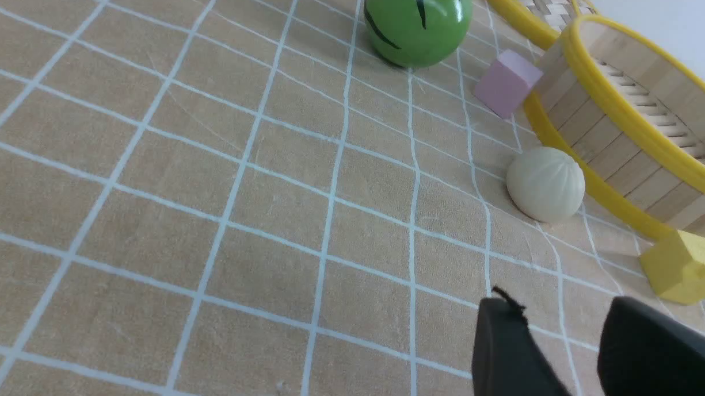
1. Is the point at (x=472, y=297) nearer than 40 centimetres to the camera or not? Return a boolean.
true
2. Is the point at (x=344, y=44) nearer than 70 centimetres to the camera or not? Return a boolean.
true
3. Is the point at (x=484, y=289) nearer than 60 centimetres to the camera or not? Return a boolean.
true
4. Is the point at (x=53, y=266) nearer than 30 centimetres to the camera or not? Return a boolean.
true
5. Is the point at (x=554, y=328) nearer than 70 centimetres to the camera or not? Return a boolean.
true
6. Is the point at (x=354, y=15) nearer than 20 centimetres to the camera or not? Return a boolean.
false
